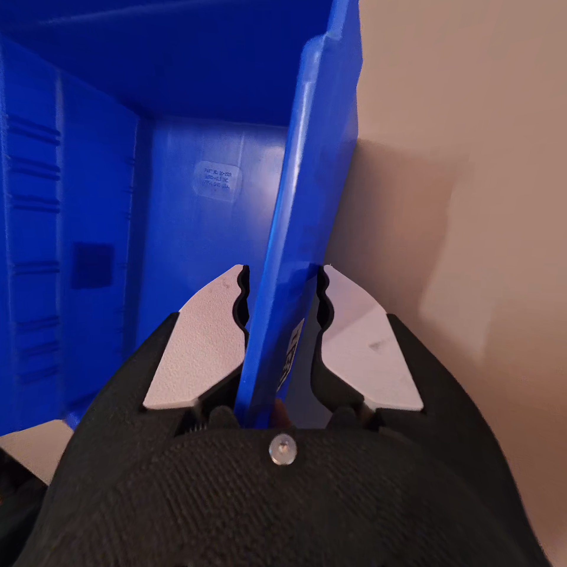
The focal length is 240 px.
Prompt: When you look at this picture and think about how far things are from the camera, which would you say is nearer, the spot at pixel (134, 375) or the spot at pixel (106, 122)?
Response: the spot at pixel (134, 375)

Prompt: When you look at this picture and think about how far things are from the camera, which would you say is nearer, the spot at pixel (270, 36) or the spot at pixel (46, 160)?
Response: the spot at pixel (270, 36)

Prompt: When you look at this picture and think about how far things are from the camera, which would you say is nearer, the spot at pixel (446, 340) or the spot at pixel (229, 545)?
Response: the spot at pixel (229, 545)

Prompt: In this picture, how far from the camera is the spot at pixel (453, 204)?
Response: 0.127 m

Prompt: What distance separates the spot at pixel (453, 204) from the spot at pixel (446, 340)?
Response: 0.075 m

